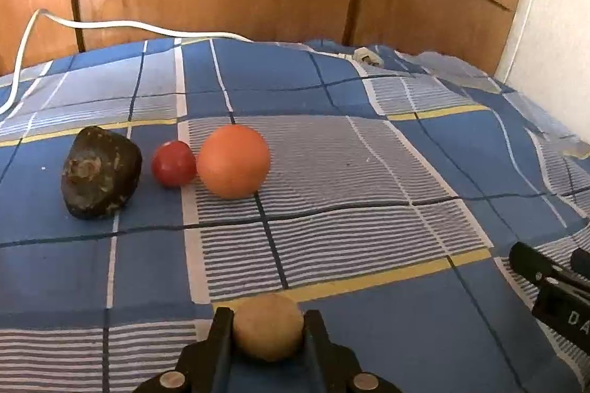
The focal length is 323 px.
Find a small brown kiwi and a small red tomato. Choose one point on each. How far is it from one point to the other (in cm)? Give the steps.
Small brown kiwi: pixel (267, 327), depth ≈ 10.4 cm
Small red tomato: pixel (174, 164), depth ≈ 15.9 cm
Difference in the image plane ≈ 8.2 cm
Depth difference = 15.9 - 10.4 = 5.5 cm
Straight-line distance = √(difference in the image plane² + depth difference²) = √(8.2² + 5.5²) = 9.9 cm
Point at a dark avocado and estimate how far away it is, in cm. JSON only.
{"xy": [100, 172], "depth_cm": 14.3}
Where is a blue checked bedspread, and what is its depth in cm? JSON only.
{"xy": [372, 194], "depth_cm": 18.6}
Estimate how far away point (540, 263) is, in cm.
13.3
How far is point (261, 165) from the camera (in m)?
0.15
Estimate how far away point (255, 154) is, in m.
0.15
